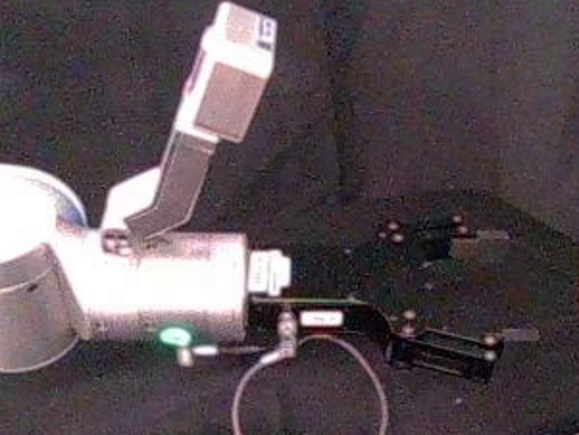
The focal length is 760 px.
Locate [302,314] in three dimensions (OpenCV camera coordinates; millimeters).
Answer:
(7, 49, 385)

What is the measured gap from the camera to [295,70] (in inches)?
30.52

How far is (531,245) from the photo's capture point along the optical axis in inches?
29.05

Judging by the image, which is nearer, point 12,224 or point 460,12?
point 12,224

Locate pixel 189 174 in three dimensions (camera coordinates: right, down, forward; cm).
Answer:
(-4.2, -1.8, 33.4)

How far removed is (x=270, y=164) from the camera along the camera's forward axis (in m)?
0.814

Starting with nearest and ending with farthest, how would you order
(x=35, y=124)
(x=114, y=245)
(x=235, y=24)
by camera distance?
(x=235, y=24)
(x=114, y=245)
(x=35, y=124)

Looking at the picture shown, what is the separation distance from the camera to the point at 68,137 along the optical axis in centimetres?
77.1

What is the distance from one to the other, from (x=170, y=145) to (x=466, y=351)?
171 mm

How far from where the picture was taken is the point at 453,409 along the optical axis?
474 millimetres

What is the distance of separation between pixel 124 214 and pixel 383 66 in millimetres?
497

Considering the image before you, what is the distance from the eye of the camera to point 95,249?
37.4cm

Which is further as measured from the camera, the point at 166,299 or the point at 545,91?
the point at 545,91

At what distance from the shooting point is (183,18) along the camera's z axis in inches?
29.23

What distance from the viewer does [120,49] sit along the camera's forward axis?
746 mm

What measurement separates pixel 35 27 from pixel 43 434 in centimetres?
39.8

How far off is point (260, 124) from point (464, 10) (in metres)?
0.242

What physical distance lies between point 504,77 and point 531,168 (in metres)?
0.115

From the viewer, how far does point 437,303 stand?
1.267ft

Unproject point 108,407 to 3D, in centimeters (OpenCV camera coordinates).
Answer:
(-11.7, 12.5, 50.7)

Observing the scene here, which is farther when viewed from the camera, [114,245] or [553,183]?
[553,183]

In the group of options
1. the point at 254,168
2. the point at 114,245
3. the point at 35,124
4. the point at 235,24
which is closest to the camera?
the point at 235,24

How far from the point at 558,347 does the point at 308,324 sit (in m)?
0.237
